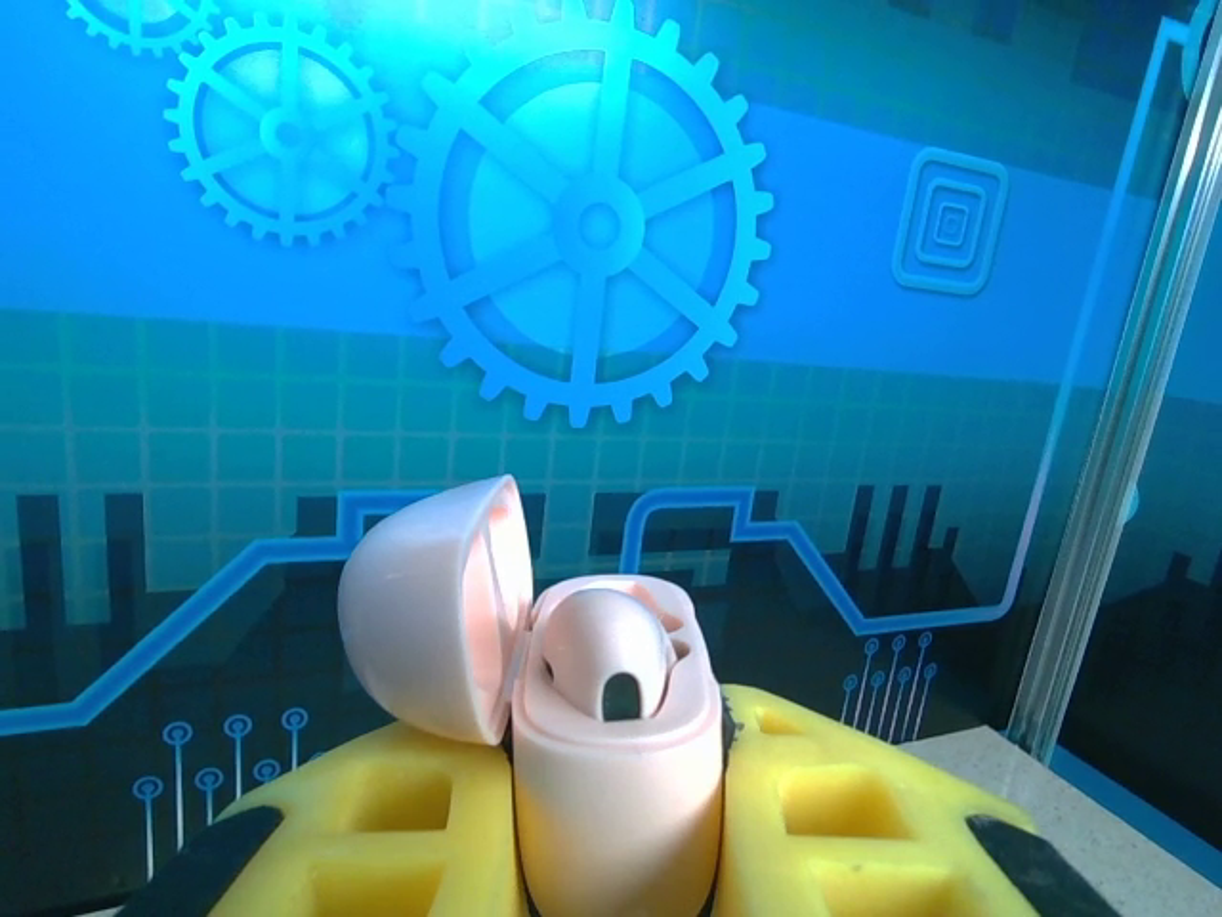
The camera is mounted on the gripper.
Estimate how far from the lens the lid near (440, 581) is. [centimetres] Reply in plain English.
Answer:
The lid near (440, 581) sits 6 cm from the camera.
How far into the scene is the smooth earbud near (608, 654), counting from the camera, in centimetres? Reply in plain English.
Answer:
The image puts the smooth earbud near (608, 654) at a depth of 7 cm.
